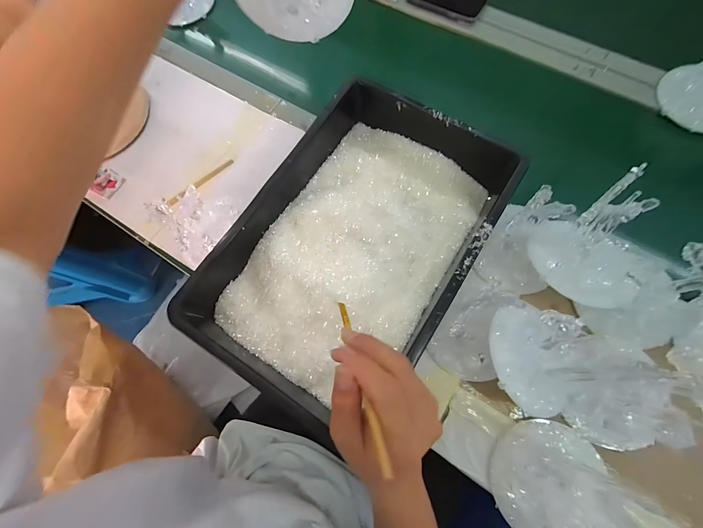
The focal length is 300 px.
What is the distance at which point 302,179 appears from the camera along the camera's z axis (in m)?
0.453

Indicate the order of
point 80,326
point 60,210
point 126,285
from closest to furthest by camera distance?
1. point 60,210
2. point 80,326
3. point 126,285

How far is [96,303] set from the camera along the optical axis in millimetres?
1095

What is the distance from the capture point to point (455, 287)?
1.120 ft

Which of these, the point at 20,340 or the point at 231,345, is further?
the point at 231,345

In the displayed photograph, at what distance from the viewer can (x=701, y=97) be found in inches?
19.11

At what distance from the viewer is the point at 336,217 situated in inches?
17.13

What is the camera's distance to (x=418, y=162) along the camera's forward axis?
0.460m

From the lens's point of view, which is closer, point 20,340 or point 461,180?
point 20,340

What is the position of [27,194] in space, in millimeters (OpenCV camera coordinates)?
(-227, -48, 213)

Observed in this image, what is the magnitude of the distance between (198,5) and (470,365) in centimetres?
83.1

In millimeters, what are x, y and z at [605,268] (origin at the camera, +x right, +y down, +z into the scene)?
(289, 5, 346)

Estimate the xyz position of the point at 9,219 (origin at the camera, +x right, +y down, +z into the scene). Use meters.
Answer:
(-0.235, -0.030, 0.208)

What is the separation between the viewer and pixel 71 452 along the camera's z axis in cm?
56.3

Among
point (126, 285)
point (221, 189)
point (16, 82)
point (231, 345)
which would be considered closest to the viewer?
point (16, 82)

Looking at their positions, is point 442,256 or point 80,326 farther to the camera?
point 80,326

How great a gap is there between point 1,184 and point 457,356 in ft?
1.477

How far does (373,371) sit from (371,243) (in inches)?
9.85

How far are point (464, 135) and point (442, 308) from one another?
0.265 meters

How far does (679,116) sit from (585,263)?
0.385m

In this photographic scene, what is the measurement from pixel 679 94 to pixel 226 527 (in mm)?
855

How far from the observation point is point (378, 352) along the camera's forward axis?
22.3 centimetres

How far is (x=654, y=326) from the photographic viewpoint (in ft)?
1.256
